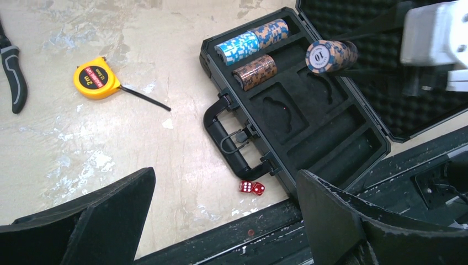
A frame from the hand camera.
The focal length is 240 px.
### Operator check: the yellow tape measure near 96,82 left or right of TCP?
left

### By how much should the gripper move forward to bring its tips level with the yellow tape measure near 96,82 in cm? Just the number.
22

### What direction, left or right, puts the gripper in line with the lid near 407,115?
right

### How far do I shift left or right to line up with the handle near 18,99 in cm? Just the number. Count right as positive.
-30

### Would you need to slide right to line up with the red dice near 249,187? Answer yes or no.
yes

